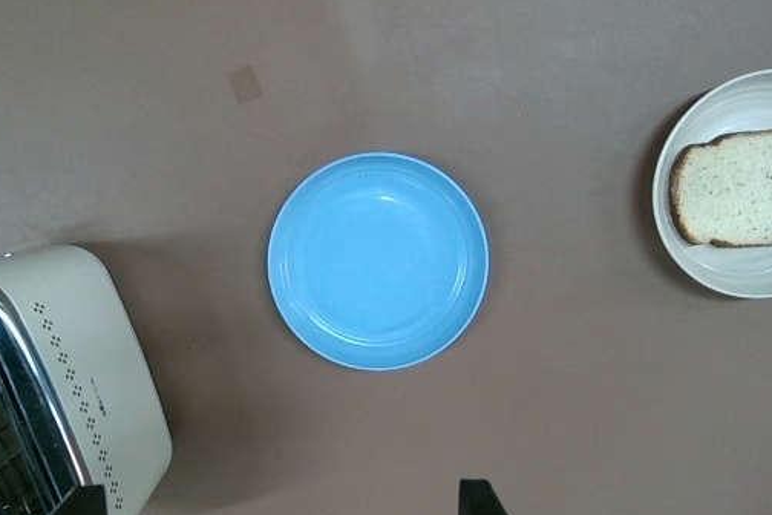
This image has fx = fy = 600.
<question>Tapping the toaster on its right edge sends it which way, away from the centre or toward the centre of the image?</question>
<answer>away from the centre</answer>
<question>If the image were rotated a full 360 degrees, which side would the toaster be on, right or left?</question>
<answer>left</answer>
